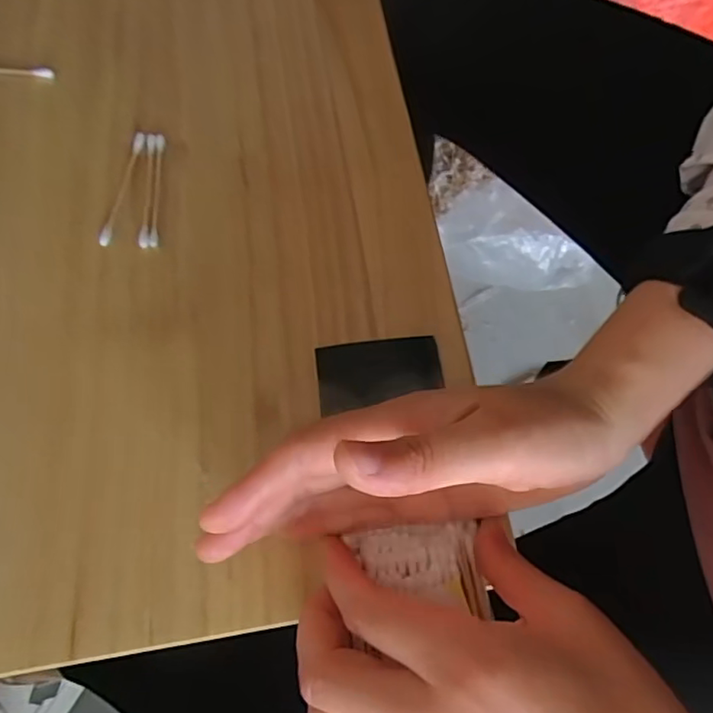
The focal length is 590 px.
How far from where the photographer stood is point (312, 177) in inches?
12.98

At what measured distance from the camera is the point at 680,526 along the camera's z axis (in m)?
0.276

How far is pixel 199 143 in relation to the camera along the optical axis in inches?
13.10

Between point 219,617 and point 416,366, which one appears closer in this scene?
point 219,617

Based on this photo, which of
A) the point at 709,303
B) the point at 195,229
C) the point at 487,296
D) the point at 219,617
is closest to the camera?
the point at 709,303

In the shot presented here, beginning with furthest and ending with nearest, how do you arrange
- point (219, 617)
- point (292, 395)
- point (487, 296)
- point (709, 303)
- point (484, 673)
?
point (487, 296) → point (292, 395) → point (219, 617) → point (709, 303) → point (484, 673)

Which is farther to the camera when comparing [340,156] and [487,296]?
[487,296]

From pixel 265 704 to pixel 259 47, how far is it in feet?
1.247

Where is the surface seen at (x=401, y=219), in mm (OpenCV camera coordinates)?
(24, -74, 318)

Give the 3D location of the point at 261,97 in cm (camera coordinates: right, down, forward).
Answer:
(-5.7, -15.6, 35.3)

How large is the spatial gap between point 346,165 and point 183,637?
250mm

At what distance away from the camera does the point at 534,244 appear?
74.3cm

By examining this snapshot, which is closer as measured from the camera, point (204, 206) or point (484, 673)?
point (484, 673)

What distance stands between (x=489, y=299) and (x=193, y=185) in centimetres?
62.1

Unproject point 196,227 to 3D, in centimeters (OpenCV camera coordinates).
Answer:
(-8.5, -6.8, 31.2)

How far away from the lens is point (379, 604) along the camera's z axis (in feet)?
0.678

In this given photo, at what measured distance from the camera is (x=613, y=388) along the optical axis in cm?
21.6

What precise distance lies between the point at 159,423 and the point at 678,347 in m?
0.223

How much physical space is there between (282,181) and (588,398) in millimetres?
205

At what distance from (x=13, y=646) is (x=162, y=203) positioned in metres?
0.216

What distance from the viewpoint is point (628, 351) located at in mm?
224

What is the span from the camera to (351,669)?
20.0cm

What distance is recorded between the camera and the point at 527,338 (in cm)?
85.0
